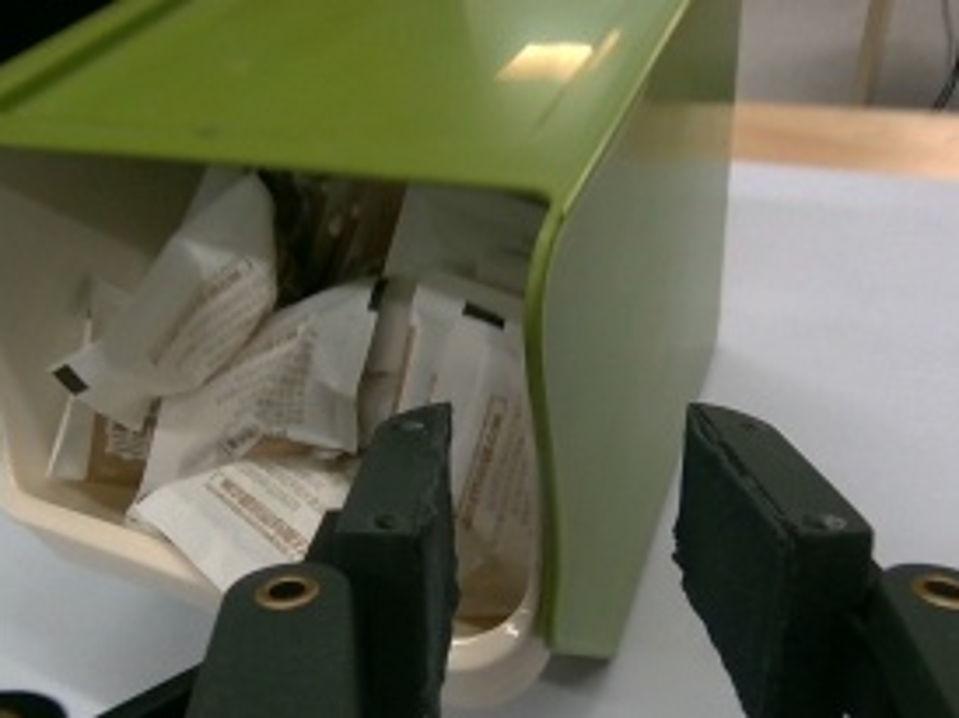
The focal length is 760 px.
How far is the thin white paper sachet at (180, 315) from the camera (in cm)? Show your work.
Actual size ~ 5.5 cm
Edge pixels: (105, 411), (269, 202)
Apparent size = sqrt((269 - 105)**2 + (411 - 202)**2) = 266 px
Depth = focal length * actual size / apparent size = 760 * 5.5 / 266 = 15.7 cm
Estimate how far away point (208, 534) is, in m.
0.138
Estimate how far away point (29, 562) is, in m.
0.237
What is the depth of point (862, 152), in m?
0.347
